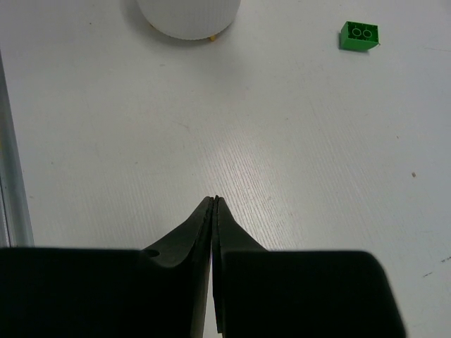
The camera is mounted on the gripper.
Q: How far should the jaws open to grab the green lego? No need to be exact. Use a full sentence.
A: Width-wise, the green lego comes in at 39 millimeters.
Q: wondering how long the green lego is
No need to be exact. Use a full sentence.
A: Lengthwise, the green lego comes in at around 57 millimeters.
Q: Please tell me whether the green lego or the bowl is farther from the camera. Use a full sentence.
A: Comparing the bowl and the green lego, the more distant object is the green lego.
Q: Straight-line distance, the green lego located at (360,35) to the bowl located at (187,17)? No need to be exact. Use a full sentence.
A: A string stretched from the green lego to the bowl would measure 255 millimeters.
